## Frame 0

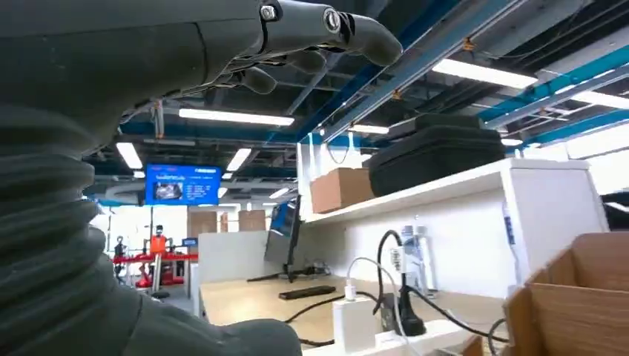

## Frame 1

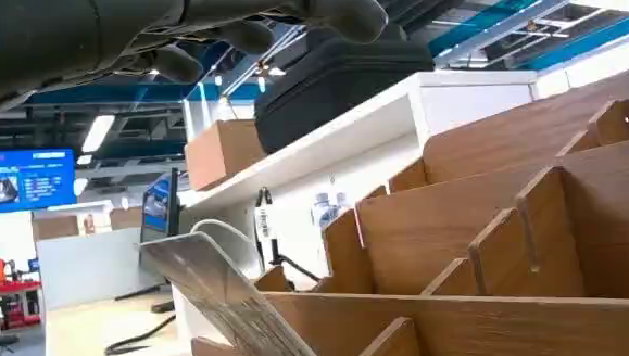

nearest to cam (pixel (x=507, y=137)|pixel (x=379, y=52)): pixel (x=507, y=137)
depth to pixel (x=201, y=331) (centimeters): 36.9
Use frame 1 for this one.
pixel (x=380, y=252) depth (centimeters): 23.2
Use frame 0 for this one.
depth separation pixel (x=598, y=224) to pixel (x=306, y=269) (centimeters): 96.9
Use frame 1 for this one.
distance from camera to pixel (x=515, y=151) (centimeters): 23.8
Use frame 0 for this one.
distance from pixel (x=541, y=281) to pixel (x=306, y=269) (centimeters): 133.8
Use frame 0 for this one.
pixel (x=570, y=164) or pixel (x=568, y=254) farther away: pixel (x=570, y=164)
